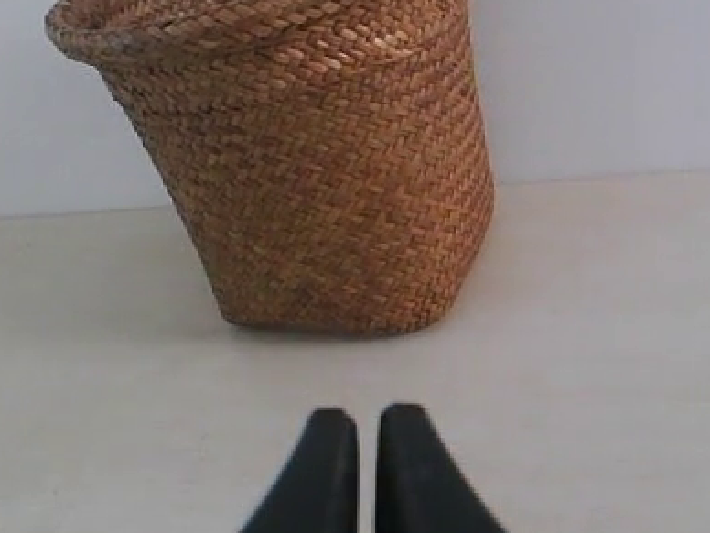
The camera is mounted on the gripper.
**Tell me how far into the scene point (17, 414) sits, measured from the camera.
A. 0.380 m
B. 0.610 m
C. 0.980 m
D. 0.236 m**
B

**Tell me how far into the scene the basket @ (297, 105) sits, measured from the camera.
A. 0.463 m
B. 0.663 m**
A

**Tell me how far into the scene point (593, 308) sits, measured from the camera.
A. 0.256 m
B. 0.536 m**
B

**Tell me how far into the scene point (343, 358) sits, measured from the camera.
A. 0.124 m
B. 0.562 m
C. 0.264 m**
B

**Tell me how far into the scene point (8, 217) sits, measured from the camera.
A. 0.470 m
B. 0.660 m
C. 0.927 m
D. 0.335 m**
C

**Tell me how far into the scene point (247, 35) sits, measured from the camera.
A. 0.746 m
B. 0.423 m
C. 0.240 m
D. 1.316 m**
B

